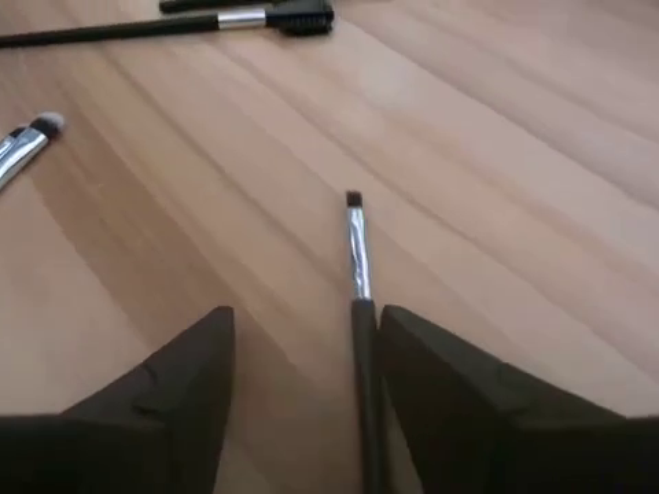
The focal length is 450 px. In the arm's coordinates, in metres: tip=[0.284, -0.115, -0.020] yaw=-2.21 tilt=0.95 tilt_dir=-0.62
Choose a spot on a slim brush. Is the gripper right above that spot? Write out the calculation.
Slim brush: pixel (357, 294)
Going straight down, the gripper lands at: (314, 329)
Error right in the image: about 0.011 m
Error up in the image: about 0.010 m
Image right, in the arm's axes = (cos(yaw), sin(yaw)) = (cos(-2.21), sin(-2.21)) = (-0.597, -0.803)
Image up, in the arm's axes = (-sin(yaw), cos(yaw)) = (0.803, -0.597)
Move = error right * image right + error up * image up = 0.011 * (-0.597, -0.803) + 0.010 * (0.803, -0.597) = (0.001, -0.015) m
Target = tip + move = (0.284, -0.115) + (0.001, -0.015) = (0.285, -0.130) m
Distance to move = sqrt(0.001^2 + (-0.015)^2) = 0.015 m
Lined up (within 0.02 m)? 0.015 < 0.02, so yes
